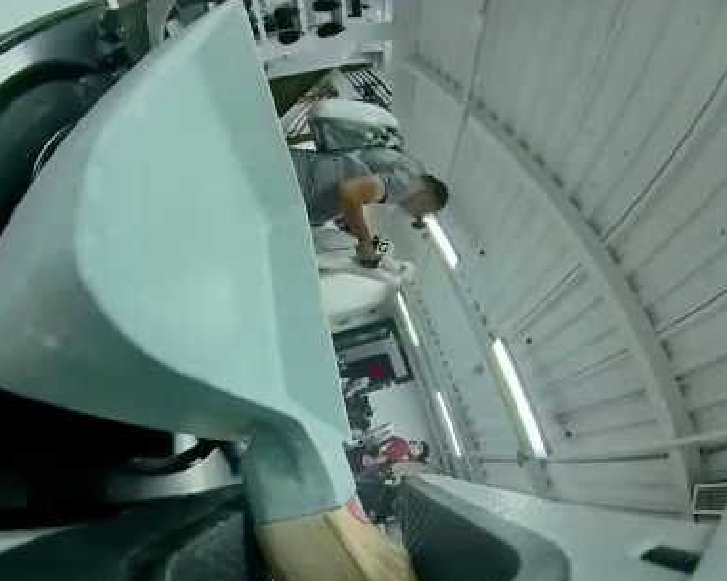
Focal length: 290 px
- How far away from the viewer does pixel [477, 146] sit? Measure in m. Round it.
- About 2.9 m.
- what is distance of pixel [572, 199] to the camera
Measure in m. Round it.
- About 1.9 m.
- Where along the depth axis is pixel [551, 176], counting from the camera? Measure in m. Round it.
- About 2.1 m.
- How far from the camera would you say pixel [588, 451] is? Measure in m. Round it.
- About 2.0 m.
- What's the z-distance of pixel [511, 129] from the camera? Measure in m. Round it.
- About 2.4 m.
